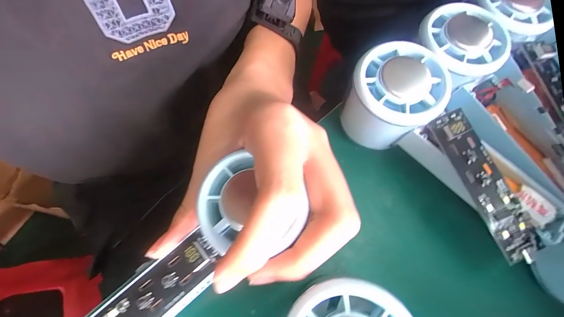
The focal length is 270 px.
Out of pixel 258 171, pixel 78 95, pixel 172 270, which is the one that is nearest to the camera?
pixel 258 171

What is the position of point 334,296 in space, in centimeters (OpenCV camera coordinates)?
(2.3, 6.0, 11.5)

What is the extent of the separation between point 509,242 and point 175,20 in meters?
0.282

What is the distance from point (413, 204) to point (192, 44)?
232 mm

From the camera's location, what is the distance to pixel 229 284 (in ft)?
0.369

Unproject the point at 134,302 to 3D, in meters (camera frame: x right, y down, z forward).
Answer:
(-0.076, 0.074, 0.137)

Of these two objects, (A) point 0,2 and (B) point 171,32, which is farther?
(B) point 171,32

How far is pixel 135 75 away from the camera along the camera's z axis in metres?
0.231

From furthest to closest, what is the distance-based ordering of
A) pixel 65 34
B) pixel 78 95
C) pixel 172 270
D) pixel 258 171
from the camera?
pixel 78 95, pixel 65 34, pixel 172 270, pixel 258 171

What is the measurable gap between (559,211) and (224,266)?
0.198 meters

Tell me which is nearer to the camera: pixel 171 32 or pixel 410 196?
pixel 410 196

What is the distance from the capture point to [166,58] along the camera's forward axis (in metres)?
0.237

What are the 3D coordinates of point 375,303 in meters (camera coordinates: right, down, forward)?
(0.040, 0.061, 0.112)

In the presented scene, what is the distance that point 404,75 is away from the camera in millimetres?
156

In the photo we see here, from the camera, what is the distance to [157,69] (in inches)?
9.33

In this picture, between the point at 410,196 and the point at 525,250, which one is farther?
the point at 410,196

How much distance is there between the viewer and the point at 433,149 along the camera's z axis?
16.7cm

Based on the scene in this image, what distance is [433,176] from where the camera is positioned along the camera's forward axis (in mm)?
189

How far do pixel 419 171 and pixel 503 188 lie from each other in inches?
1.90

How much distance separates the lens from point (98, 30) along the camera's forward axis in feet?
0.655

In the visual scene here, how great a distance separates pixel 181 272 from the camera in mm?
141

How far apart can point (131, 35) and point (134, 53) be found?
1.6cm

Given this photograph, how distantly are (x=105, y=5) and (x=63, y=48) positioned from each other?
4.3 centimetres
